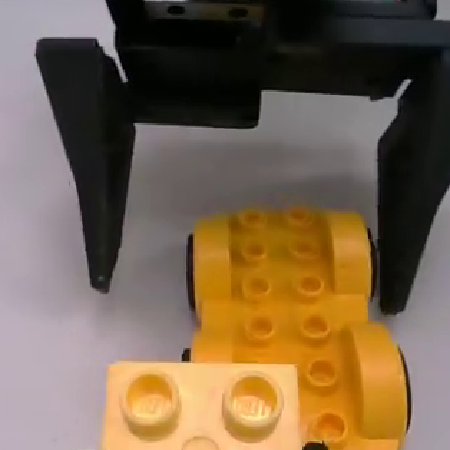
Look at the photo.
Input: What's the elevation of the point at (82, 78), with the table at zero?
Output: 7.6 cm
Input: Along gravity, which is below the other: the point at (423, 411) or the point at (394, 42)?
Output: the point at (423, 411)
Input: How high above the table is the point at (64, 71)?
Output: 7.8 cm
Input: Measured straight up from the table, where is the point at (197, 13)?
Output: 8.4 cm
